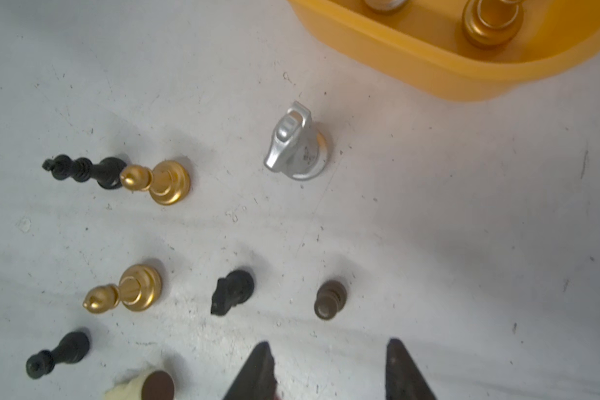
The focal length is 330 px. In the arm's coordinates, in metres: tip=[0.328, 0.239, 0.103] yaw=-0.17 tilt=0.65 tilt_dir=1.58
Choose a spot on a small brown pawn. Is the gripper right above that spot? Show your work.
Small brown pawn: at (330, 299)
Going straight down, the gripper lands at: (348, 304)
Error right in the picture ~ -0.008 m
Error up in the picture ~ 0.005 m
Picture right, in the arm's axes = (cos(yaw), sin(yaw)) = (cos(-0.17), sin(-0.17)) = (0.986, -0.169)
Picture up, in the arm's axes = (-sin(yaw), cos(yaw)) = (0.169, 0.986)
Move = error right * picture right + error up * picture up = -0.008 * (0.986, -0.169) + 0.005 * (0.169, 0.986) = (-0.007, 0.006) m
Target = tip + move = (0.328, 0.239) + (-0.007, 0.006) = (0.321, 0.245) m
Distance to move = sqrt((-0.007)**2 + 0.006**2) = 0.009 m
Lined up (within 0.02 m)? 0.009 < 0.02, so yes
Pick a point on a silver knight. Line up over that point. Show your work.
Silver knight: at (297, 143)
Going straight down, the gripper lands at: (348, 304)
Error right in the picture ~ -0.020 m
Error up in the picture ~ 0.071 m
Picture right, in the arm's axes = (cos(yaw), sin(yaw)) = (cos(-0.17), sin(-0.17)) = (0.986, -0.169)
Picture up, in the arm's axes = (-sin(yaw), cos(yaw)) = (0.169, 0.986)
Move = error right * picture right + error up * picture up = -0.020 * (0.986, -0.169) + 0.071 * (0.169, 0.986) = (-0.008, 0.073) m
Target = tip + move = (0.328, 0.239) + (-0.008, 0.073) = (0.320, 0.312) m
Distance to move = sqrt((-0.008)**2 + 0.073**2) = 0.073 m
Lined up before moving (within 0.02 m)? 0.073 >= 0.02, so no
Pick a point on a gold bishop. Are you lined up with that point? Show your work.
Gold bishop: at (499, 1)
Going straight down, the gripper lands at: (348, 304)
Error right in the picture ~ 0.074 m
Error up in the picture ~ 0.135 m
Picture right, in the arm's axes = (cos(yaw), sin(yaw)) = (cos(-0.17), sin(-0.17)) = (0.986, -0.169)
Picture up, in the arm's axes = (-sin(yaw), cos(yaw)) = (0.169, 0.986)
Move = error right * picture right + error up * picture up = 0.074 * (0.986, -0.169) + 0.135 * (0.169, 0.986) = (0.096, 0.121) m
Target = tip + move = (0.328, 0.239) + (0.096, 0.121) = (0.424, 0.360) m
Distance to move = sqrt(0.096**2 + 0.121**2) = 0.154 m
Lined up (within 0.02 m)? 0.154 >= 0.02, so no
